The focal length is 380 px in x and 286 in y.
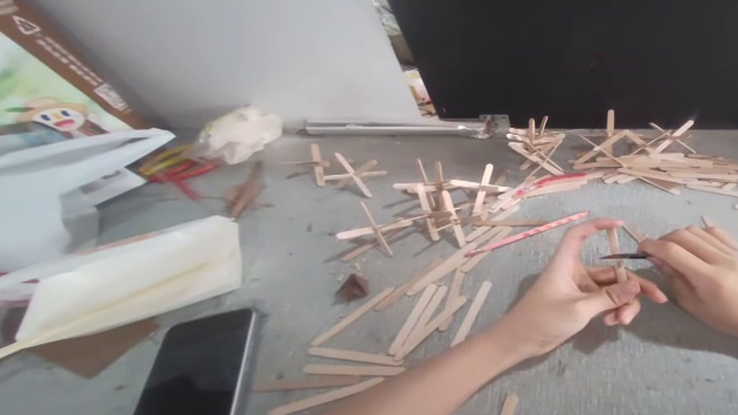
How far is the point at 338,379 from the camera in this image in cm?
38.2

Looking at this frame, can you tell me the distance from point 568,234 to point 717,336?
0.186 m

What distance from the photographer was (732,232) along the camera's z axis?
30.3cm

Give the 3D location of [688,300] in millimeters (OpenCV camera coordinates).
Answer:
(251, 108, 242)

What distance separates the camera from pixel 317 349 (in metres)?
0.416

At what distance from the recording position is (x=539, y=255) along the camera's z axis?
0.395 metres

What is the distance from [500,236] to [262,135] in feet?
1.573

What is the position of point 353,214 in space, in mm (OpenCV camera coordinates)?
(-16, 13, 554)

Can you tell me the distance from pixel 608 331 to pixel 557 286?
0.091 meters

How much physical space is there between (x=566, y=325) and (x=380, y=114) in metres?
0.537

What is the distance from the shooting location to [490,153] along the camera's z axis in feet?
1.903

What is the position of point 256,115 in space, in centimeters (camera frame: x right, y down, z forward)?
(-15.4, -19.2, 73.5)

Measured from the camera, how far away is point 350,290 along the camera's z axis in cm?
44.8

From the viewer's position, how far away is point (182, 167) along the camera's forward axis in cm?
77.3

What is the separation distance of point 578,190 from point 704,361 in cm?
29.3

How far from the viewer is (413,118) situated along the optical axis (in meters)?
0.644

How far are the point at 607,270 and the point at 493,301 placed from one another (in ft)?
0.428

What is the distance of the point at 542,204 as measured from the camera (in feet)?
1.470
